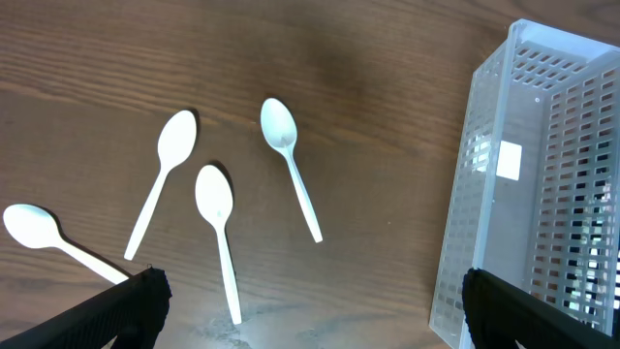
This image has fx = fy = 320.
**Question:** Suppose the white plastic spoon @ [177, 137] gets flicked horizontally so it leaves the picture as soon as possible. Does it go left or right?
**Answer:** Left

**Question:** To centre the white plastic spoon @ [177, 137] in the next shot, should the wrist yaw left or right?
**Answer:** Left

